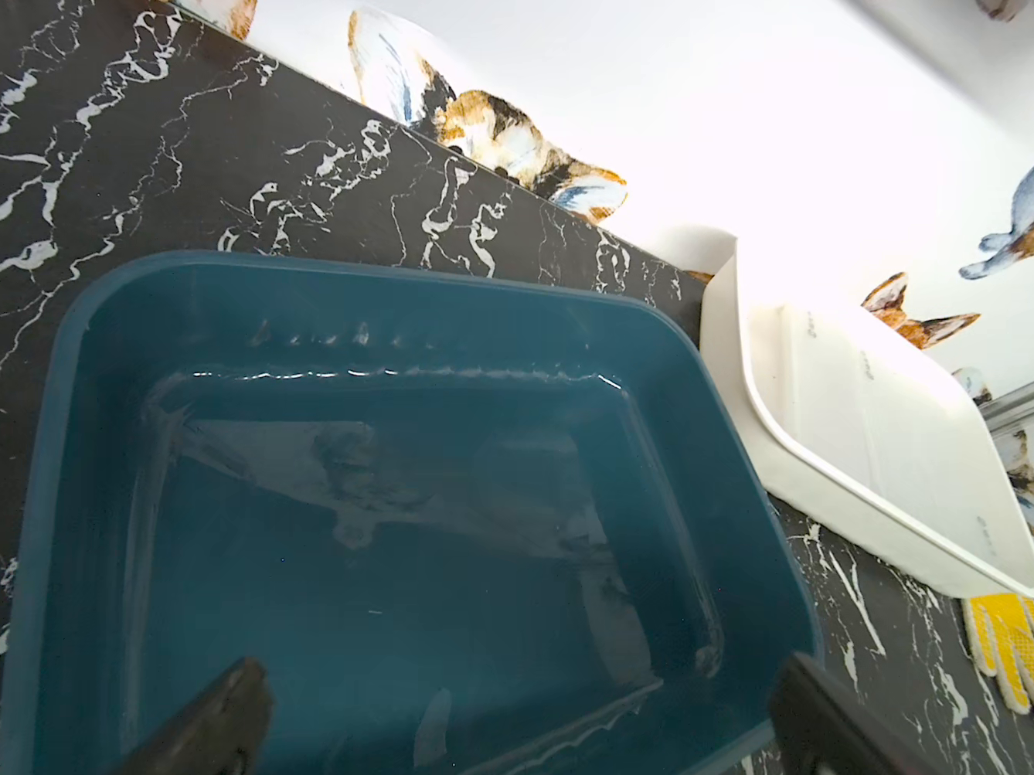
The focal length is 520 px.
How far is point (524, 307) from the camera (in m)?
0.333
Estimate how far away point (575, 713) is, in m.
0.283
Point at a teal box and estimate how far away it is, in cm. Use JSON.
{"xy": [63, 500], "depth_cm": 17.2}
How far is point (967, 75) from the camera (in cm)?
43.3
